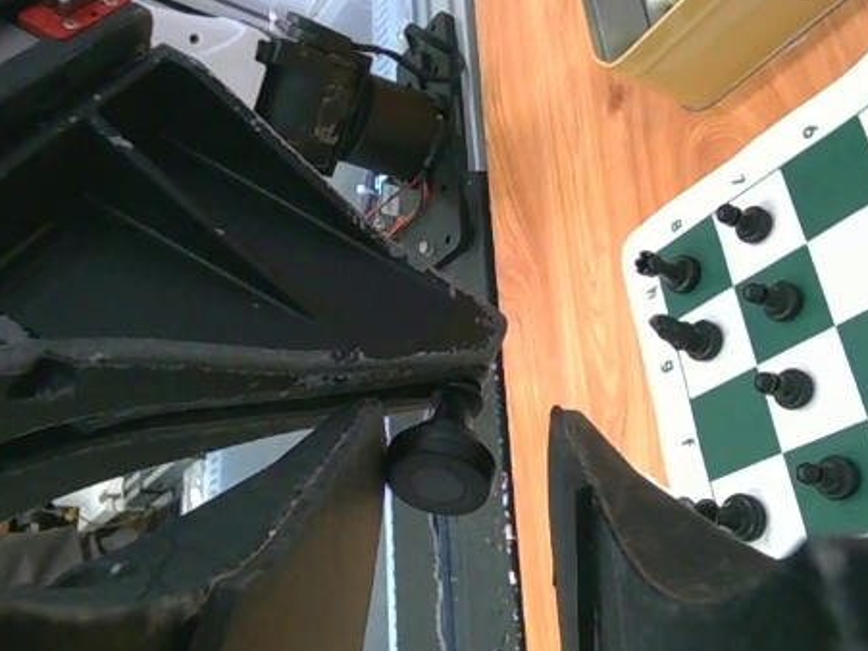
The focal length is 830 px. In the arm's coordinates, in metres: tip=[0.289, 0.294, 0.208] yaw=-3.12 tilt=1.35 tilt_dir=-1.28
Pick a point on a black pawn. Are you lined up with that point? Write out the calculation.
Black pawn: pixel (751, 218)
Spot straight below the gripper: (463, 418)
Offset right in the image: about -0.054 m, after correcting for the viewing angle (in raw pixels, the point is right of the landing spot)
Offset up in the image: about 0.119 m
Image right, in the arm's axes = (cos(yaw), sin(yaw)) = (cos(-3.12), sin(-3.12)) = (-1.000, -0.022)
Image up, in the arm's axes = (-sin(yaw), cos(yaw)) = (0.022, -1.000)
Move = offset right * image right + offset up * image up = -0.054 * (-1.000, -0.022) + 0.119 * (0.022, -1.000) = (0.057, -0.118) m
New position = tip + move = (0.289, 0.294) + (0.057, -0.118) = (0.346, 0.176) m
Distance to move = sqrt(0.057^2 + (-0.118)^2) = 0.131 m
Lined up (within 0.02 m)? 0.131 >= 0.02, so no
